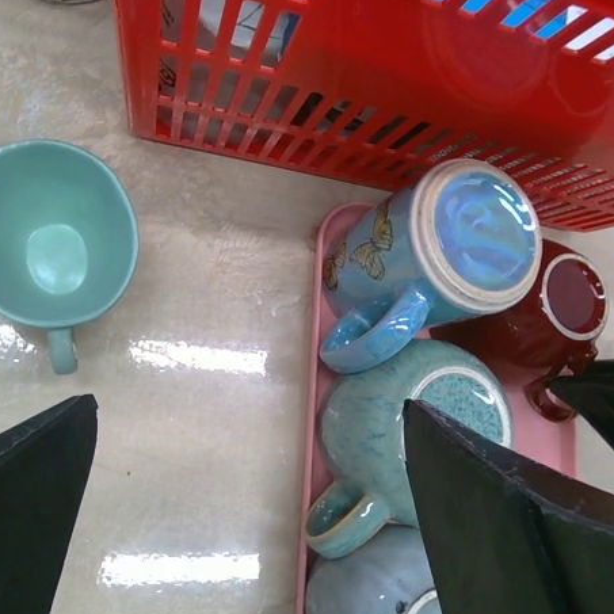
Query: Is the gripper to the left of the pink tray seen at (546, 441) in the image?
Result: Yes
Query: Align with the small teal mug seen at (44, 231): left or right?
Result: With the gripper as reference, the small teal mug seen at (44, 231) sits to the left.
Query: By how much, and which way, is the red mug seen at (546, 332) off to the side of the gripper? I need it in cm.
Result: In the left-right direction, the red mug seen at (546, 332) is displaced from the claw by 17.5 centimeters to the right.
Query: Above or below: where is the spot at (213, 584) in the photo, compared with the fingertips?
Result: The spot at (213, 584) appears below the fingertips in the photo.
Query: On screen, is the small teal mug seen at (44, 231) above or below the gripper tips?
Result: The small teal mug seen at (44, 231) appears above the gripper tips in the photo.
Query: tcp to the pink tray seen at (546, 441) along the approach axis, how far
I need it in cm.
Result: Only counting the approach direction, the pink tray seen at (546, 441) is forward of the fingertip plane by 11.8 centimeters.
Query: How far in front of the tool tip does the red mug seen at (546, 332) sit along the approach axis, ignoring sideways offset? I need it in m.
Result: The forward offset of the red mug seen at (546, 332) from the gripper's fingertips along the tool axis is 0.130 meters.
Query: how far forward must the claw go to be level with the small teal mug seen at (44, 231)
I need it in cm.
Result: In the gripper's forward direction, the gap from the tips to the small teal mug seen at (44, 231) measures 16.4 centimeters.
